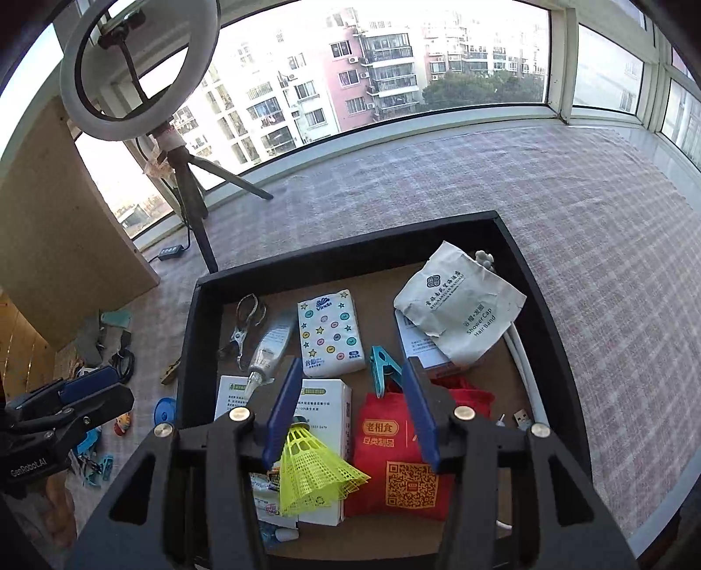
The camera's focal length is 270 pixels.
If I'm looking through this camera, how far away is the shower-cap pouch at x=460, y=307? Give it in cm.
20 centimeters.
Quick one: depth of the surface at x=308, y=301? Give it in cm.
26 centimeters.
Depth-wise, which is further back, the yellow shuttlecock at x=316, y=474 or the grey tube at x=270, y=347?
The grey tube.
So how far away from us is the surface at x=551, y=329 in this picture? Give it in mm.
172 millimeters.
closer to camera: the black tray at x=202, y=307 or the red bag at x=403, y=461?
The red bag.
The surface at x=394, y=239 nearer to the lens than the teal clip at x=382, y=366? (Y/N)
N.
